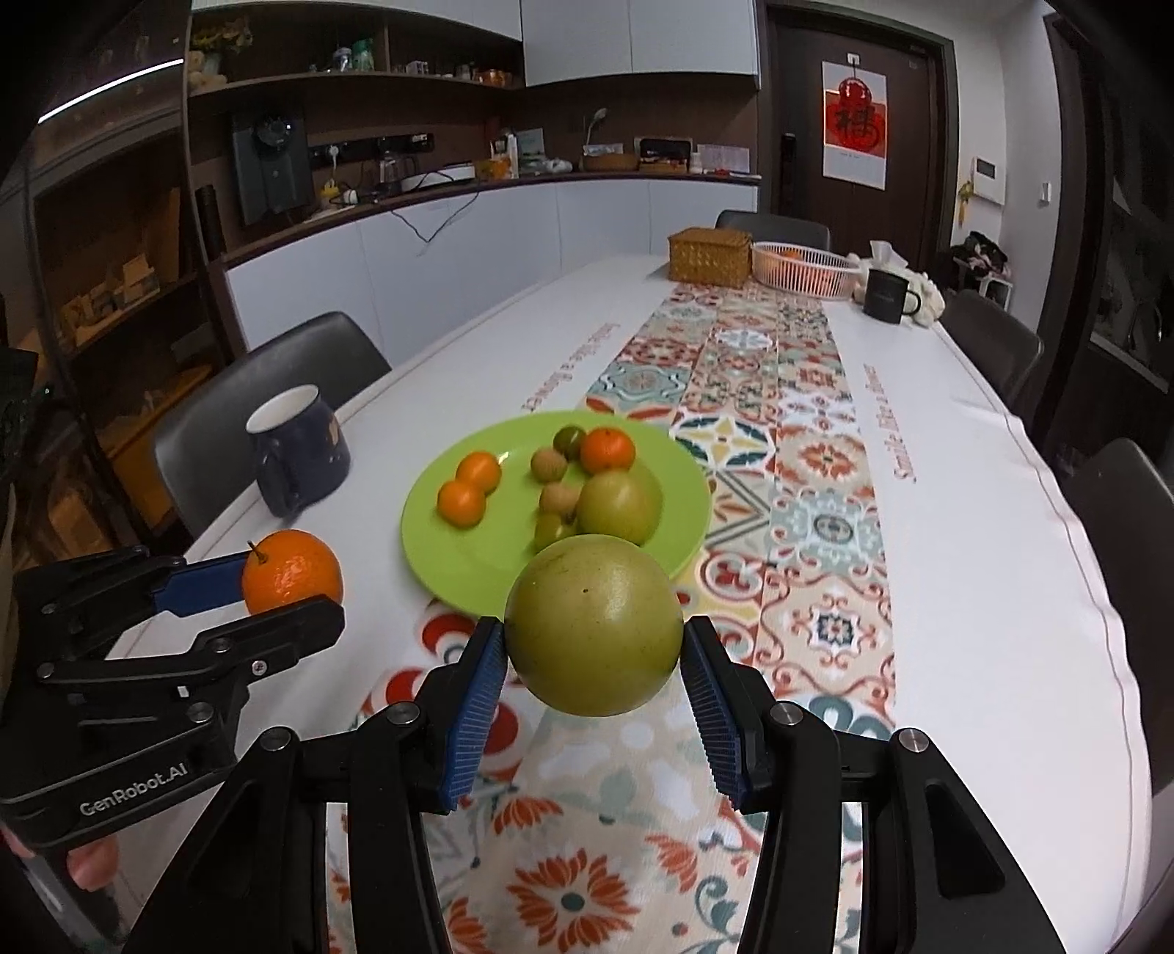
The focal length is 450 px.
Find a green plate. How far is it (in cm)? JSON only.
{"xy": [470, 568], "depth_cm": 27.8}
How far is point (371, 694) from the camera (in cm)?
22.1
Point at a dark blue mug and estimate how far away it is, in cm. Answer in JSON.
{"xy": [299, 448], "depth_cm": 31.9}
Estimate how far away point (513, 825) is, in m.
0.17
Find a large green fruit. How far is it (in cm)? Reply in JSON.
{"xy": [593, 610], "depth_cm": 9.9}
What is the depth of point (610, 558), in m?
0.11
